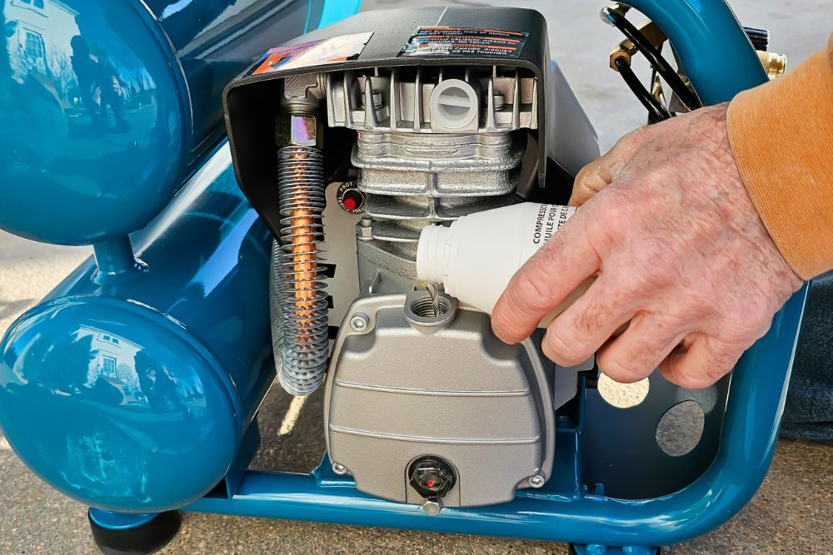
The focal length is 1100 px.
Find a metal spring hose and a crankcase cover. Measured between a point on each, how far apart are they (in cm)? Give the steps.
Metal spring hose: pixel (300, 273), depth ~ 56.6 cm
Crankcase cover: pixel (436, 403), depth ~ 56.2 cm
Offset in the image plane ~ 9.6 cm
Depth offset = 56.6 - 56.2 = 0.4 cm
Total distance = sqrt(offset in the image plane**2 + depth offset**2) = sqrt(9.6**2 + 0.4**2) = 9.6 cm
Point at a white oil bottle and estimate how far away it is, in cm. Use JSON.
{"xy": [488, 252], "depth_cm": 51.1}
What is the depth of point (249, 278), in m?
0.628
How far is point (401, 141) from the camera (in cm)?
54.3
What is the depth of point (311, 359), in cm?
57.5
